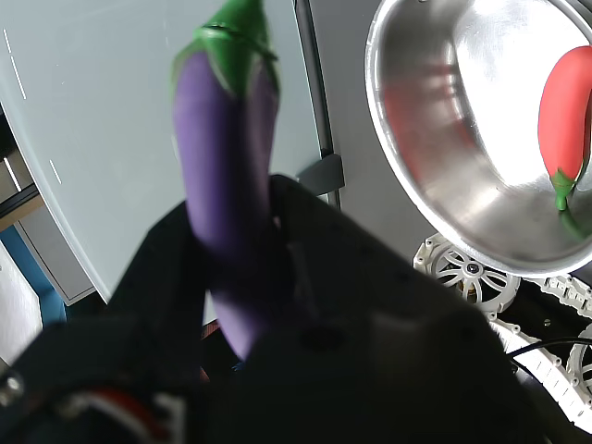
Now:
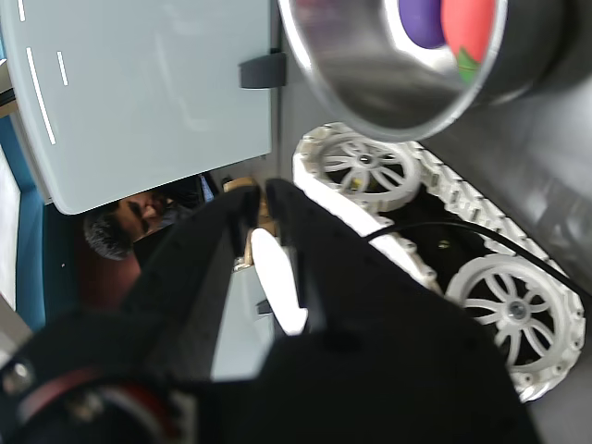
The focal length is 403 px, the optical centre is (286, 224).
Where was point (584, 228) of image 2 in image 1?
out of view
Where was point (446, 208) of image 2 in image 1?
[538, 290]
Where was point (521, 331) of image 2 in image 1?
out of view
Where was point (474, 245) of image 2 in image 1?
[566, 316]
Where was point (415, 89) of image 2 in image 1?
[511, 201]
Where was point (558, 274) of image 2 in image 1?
out of view
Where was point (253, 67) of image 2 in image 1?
[313, 175]
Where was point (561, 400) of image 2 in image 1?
out of view
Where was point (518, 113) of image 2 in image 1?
out of view
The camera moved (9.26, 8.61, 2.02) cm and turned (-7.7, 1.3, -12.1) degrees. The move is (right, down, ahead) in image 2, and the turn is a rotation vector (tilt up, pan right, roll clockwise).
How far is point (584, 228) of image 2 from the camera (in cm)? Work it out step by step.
Same point in image 1: out of view, so can't triangulate
Estimated depth ~ 20.4 cm
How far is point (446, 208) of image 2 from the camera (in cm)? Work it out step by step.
Same point in image 1: (538, 290)
Lens distortion: too large to triangulate
Estimated depth ~ 32.2 cm
